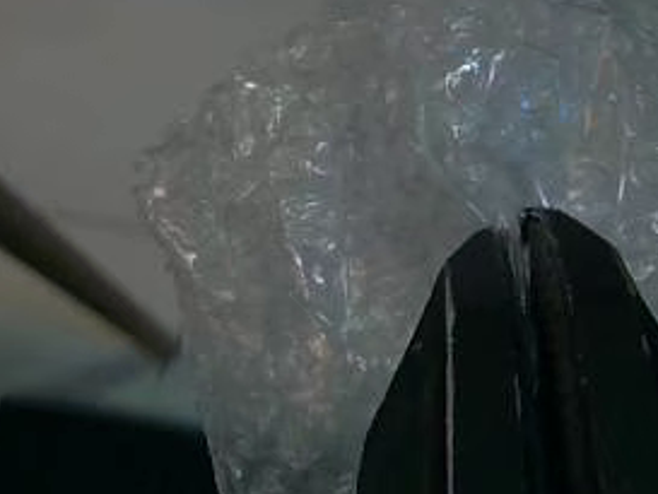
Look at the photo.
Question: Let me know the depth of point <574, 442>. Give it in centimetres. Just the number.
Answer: 7.7

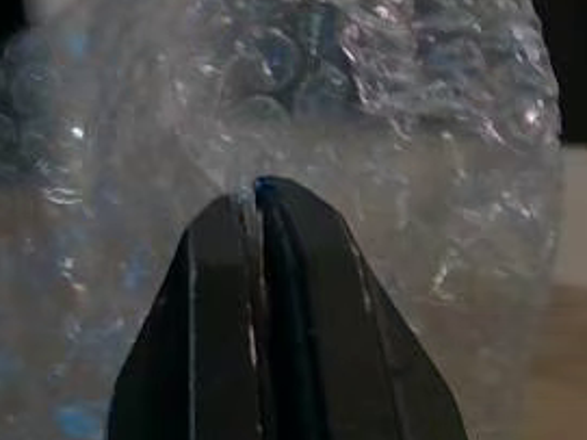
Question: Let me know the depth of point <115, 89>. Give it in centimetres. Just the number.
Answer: 14.0

